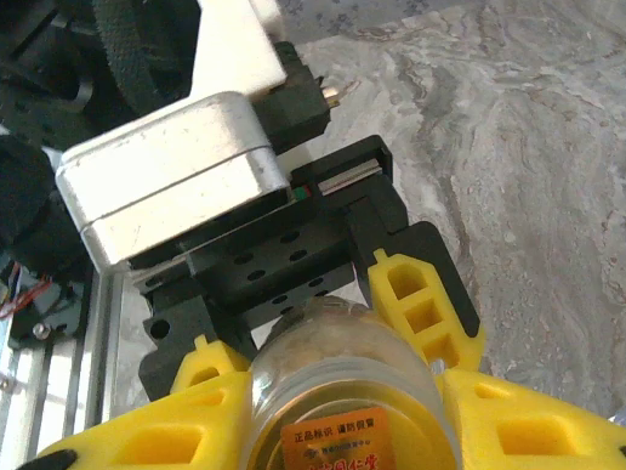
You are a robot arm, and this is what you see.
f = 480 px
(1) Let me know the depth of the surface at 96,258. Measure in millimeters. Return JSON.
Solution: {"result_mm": 93}
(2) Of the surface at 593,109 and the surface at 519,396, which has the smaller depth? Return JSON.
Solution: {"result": "surface at 519,396"}
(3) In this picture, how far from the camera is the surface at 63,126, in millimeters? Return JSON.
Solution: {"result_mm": 211}
